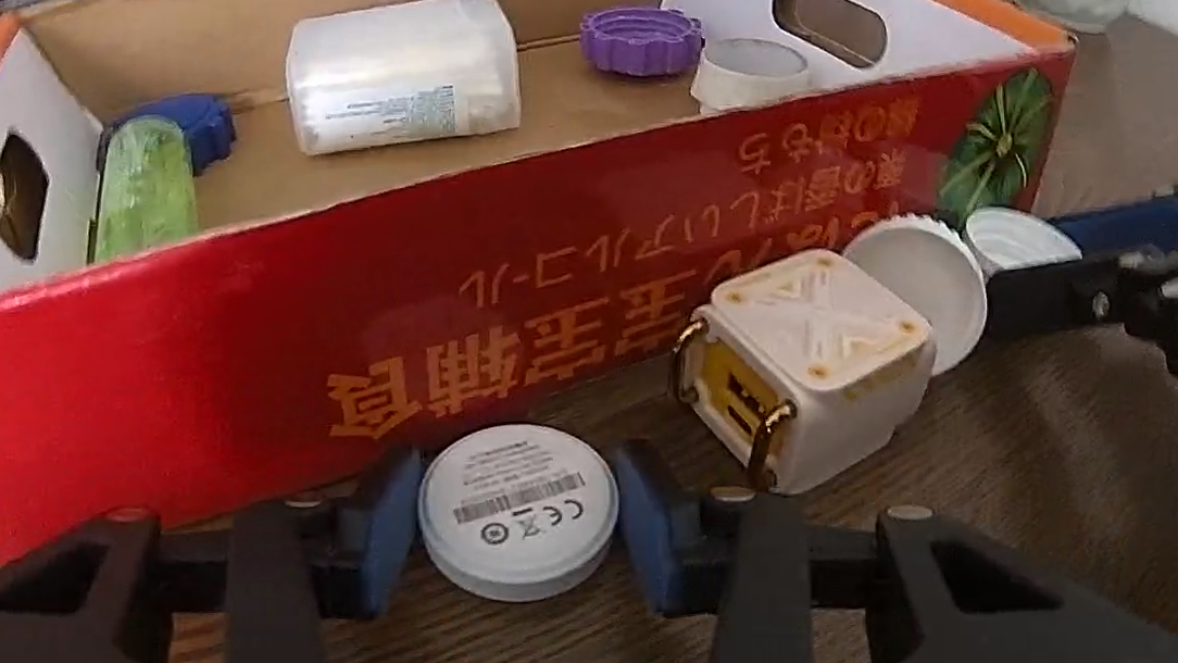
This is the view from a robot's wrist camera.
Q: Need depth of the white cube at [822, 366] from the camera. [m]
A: 0.153m
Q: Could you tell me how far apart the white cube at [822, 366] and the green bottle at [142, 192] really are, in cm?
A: 19.7cm
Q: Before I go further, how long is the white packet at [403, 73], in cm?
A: 8.4cm
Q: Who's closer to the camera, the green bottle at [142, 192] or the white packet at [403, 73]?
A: the green bottle
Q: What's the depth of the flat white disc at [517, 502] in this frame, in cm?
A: 15.2cm
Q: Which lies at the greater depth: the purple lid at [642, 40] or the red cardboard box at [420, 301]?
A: the purple lid
